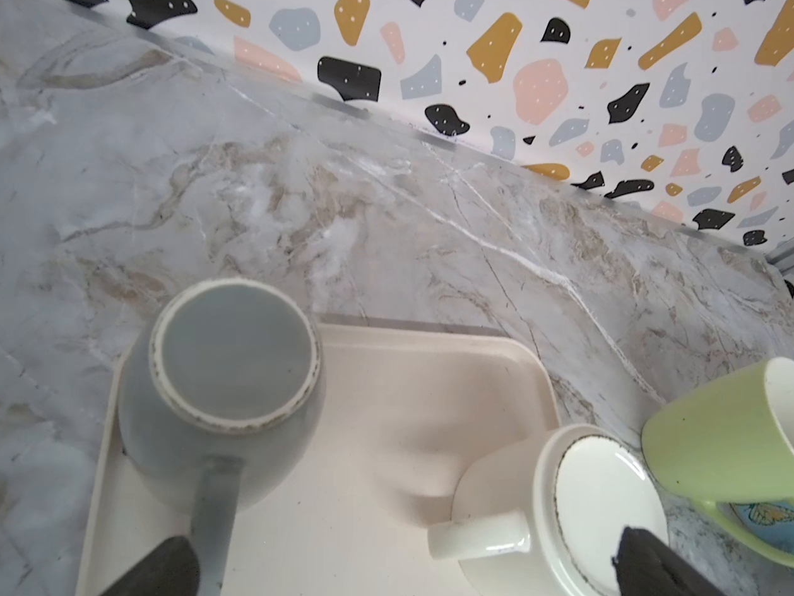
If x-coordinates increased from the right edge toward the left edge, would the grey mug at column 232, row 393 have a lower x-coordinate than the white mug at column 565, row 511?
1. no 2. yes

1.

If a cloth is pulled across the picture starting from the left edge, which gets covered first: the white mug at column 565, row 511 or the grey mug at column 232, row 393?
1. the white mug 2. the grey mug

2.

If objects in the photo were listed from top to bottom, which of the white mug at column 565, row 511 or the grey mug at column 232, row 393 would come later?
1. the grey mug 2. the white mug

2.

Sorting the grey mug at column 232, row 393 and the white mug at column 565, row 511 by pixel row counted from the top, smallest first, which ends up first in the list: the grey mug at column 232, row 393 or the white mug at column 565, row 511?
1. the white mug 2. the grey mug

2.

